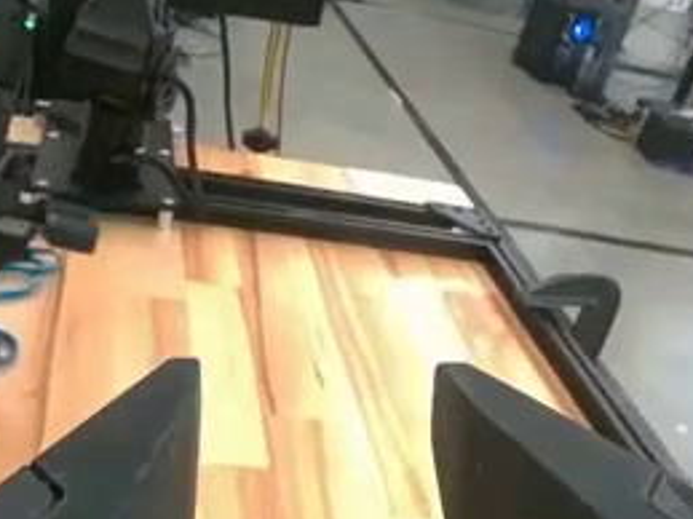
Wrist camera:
1. Depth to the spot at pixel (319,220), please. (in centimetres)
81.3cm
2. Which is farther away in this picture, the spot at pixel (276,381) or the spot at pixel (440,108)?
The spot at pixel (440,108)
3. between the spot at pixel (156,62) and the spot at pixel (474,485) which is further from camera
The spot at pixel (156,62)
4. Less than 280cm between the lens and the spot at pixel (485,127)? Yes or no?
No
5. What's the camera's distance to the spot at pixel (121,349)? (in centimetres)
58.4cm
6. Using depth, how far is the spot at pixel (121,349) from the spot at pixel (474,485)? (in centimetres)
52.1cm
